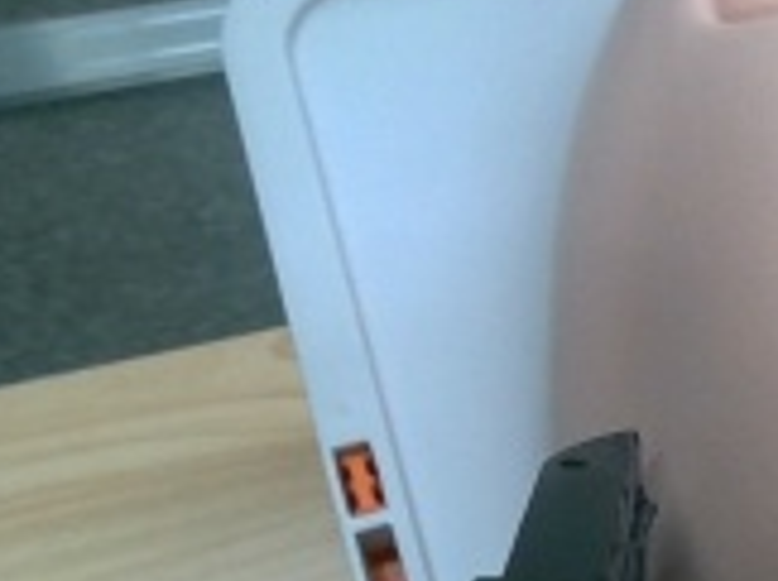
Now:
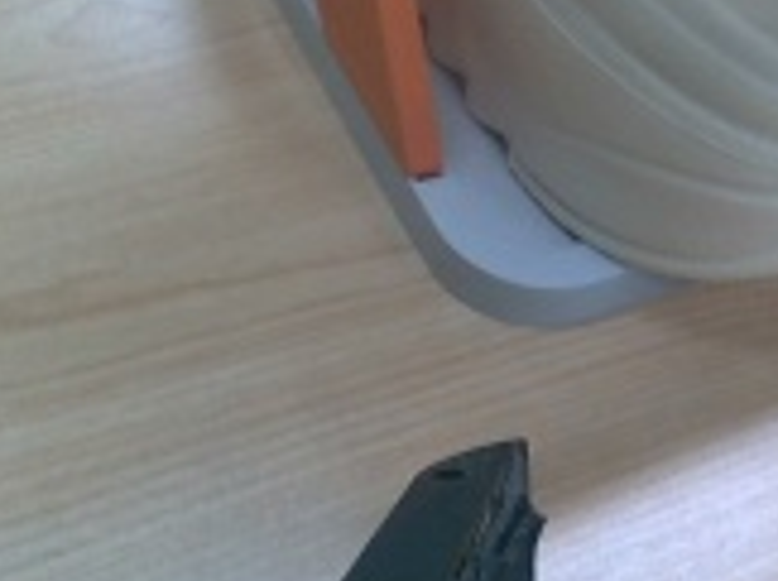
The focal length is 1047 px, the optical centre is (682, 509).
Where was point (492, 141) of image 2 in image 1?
out of view
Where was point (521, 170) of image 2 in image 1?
out of view
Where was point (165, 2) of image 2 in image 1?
out of view
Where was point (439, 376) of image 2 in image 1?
out of view
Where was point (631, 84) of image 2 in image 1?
out of view
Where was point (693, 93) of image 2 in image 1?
out of view
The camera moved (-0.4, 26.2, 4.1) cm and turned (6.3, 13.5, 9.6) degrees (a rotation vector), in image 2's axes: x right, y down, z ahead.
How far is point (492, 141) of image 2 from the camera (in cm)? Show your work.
Same point in image 1: out of view, so can't triangulate
Depth ≈ 20.0 cm
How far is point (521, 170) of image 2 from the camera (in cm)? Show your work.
Same point in image 1: out of view, so can't triangulate
Depth ≈ 19.5 cm
